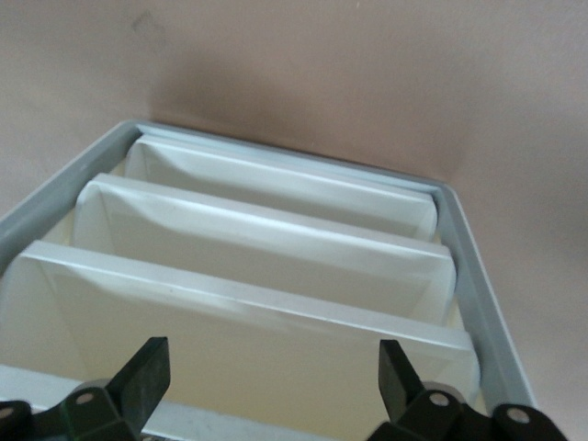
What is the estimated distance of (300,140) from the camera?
11.77 inches

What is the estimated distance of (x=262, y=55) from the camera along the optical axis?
0.261 meters

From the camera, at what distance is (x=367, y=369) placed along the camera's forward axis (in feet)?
0.684

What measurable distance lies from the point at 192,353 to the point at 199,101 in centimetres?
19.5

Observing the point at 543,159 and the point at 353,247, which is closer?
the point at 353,247

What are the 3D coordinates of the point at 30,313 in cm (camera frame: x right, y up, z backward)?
(-15.0, -5.0, -19.9)

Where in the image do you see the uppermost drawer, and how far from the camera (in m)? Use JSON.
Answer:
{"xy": [220, 418], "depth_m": 0.155}

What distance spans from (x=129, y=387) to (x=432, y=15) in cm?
26.1

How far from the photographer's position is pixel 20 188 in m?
0.392

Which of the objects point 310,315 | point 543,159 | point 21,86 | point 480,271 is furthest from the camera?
point 21,86

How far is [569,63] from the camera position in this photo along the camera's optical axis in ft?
0.760

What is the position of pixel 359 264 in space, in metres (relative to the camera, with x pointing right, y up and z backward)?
(0.044, -0.028, -0.252)

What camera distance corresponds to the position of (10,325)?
7.43 inches

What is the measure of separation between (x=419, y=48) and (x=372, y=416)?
254 millimetres

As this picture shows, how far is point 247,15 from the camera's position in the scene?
0.245m

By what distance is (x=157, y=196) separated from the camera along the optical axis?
24.0 cm

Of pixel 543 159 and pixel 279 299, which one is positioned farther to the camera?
pixel 543 159

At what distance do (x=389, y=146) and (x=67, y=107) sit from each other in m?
0.284
